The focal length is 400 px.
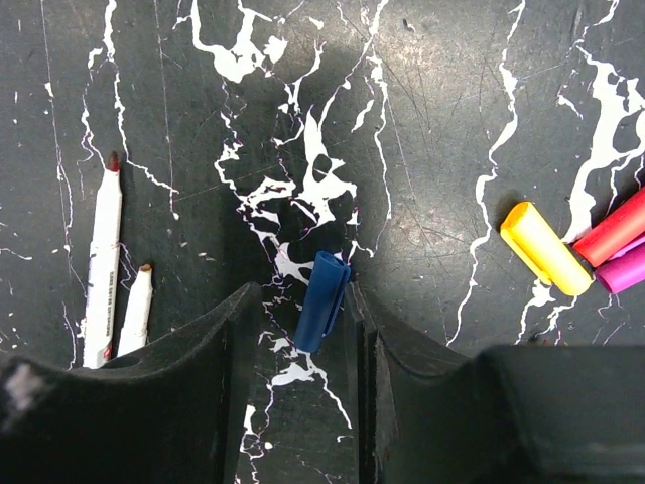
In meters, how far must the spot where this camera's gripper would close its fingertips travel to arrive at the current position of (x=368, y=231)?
0.033

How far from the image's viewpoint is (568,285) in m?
0.146

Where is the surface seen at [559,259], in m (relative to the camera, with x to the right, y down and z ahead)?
(0.085, 0.005, 0.142)

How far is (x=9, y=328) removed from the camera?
17.0cm

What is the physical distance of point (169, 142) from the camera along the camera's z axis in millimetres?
140

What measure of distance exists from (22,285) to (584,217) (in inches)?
8.80

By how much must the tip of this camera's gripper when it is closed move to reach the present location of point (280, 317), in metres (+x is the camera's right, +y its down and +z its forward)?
(-0.010, 0.013, 0.015)

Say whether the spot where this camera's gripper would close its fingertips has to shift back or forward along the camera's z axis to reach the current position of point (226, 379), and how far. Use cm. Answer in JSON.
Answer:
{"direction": "back", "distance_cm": 5.3}

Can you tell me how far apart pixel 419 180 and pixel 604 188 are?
6.7 centimetres

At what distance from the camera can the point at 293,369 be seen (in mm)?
174

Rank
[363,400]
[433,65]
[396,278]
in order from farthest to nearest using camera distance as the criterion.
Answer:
[396,278]
[433,65]
[363,400]

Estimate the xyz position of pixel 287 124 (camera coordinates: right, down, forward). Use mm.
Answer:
(-12, -42, 137)

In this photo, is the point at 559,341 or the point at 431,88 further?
the point at 559,341

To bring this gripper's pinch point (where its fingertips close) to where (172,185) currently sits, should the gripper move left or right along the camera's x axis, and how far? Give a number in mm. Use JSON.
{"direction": "left", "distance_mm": 47}

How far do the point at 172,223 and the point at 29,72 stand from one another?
0.068m

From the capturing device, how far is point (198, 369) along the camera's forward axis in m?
0.074

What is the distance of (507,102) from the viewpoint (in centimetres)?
13.2

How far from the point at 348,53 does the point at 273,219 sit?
6.2 cm

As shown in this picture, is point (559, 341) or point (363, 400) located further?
point (559, 341)

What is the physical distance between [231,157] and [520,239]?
10.7cm

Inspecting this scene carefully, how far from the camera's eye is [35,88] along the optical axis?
134mm

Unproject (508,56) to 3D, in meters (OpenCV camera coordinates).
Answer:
(0.060, -0.061, 0.127)

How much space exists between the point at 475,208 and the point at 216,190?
9.6 centimetres

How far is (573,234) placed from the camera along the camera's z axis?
14.9 cm

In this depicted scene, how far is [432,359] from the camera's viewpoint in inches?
2.91

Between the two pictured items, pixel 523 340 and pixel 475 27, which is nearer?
pixel 475 27

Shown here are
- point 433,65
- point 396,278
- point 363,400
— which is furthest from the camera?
point 396,278
